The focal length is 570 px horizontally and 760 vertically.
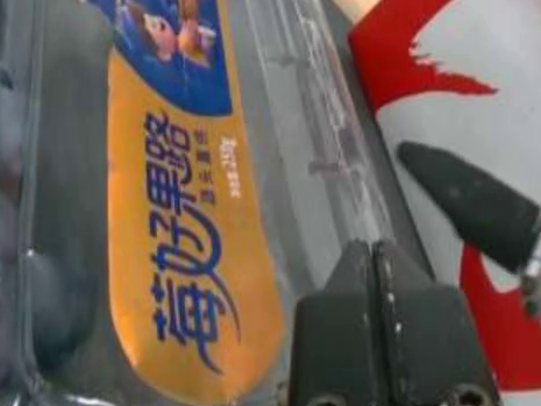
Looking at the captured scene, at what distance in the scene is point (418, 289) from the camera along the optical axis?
0.410 feet

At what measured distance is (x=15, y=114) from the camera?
0.166 metres

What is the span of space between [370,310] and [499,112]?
0.265 m

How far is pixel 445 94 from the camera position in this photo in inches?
15.09

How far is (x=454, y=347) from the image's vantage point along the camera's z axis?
108 mm

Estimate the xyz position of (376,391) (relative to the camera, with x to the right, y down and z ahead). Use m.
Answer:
(0.019, 0.026, 0.101)

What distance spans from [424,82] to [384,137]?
0.044 m

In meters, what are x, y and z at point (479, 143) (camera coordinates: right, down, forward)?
(0.136, -0.029, 0.356)

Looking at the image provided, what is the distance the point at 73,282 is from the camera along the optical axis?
5.90 inches

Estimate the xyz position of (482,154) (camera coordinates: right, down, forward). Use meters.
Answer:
(0.136, -0.024, 0.354)

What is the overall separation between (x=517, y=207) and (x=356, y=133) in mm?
190

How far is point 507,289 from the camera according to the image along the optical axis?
1.076ft

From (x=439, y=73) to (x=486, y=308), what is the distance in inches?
5.10

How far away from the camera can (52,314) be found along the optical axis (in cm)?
14.5

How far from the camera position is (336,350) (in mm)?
112

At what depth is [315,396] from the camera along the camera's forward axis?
0.335 ft

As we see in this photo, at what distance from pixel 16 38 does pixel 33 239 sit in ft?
0.189
